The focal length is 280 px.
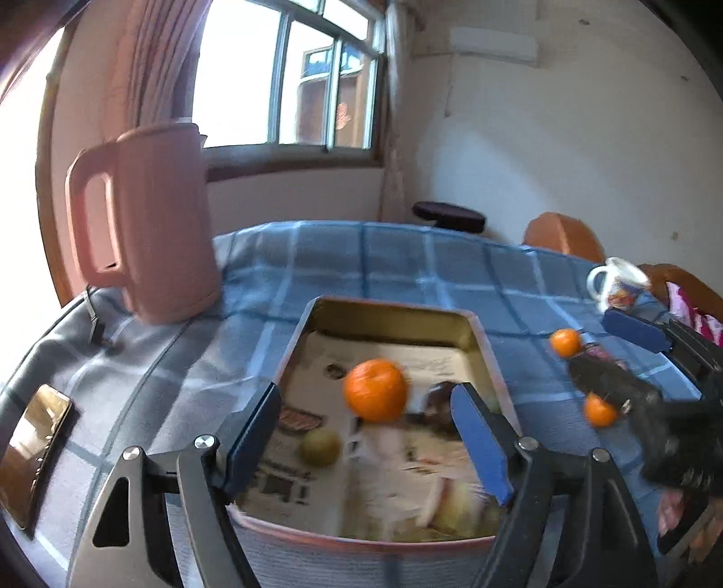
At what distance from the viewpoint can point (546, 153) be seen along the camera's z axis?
5.713 feet

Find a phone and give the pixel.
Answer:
(32, 448)

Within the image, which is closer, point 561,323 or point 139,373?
point 139,373

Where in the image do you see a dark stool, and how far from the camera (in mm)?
(450, 216), 1967 mm

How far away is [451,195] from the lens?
2.372 meters

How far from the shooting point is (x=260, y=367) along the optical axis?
0.229 m

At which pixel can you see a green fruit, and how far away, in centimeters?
(320,447), 14.8 centimeters

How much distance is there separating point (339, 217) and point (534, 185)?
1.746m

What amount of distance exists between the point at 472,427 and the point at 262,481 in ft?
0.402

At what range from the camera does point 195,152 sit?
23.4 cm

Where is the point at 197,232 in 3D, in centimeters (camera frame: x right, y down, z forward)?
(-19.6, -9.3, 27.5)

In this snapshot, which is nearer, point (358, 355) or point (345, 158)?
point (358, 355)

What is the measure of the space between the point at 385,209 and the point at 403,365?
2407 mm

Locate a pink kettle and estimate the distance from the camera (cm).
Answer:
(158,217), 22.4 cm

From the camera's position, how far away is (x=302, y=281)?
0.360m

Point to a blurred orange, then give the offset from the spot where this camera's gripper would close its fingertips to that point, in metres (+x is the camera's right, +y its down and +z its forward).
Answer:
[375,391], offset (0.008, 0.018, 0.047)

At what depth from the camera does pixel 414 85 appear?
1968 mm

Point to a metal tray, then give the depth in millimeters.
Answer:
[398,312], 255 millimeters

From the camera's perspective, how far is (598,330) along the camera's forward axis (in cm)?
32.7

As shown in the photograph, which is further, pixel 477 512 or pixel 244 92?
pixel 244 92

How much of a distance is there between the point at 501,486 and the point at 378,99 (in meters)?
2.577

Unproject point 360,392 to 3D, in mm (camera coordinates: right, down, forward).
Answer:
(-2, 53, 179)

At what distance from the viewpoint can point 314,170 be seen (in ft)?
4.915
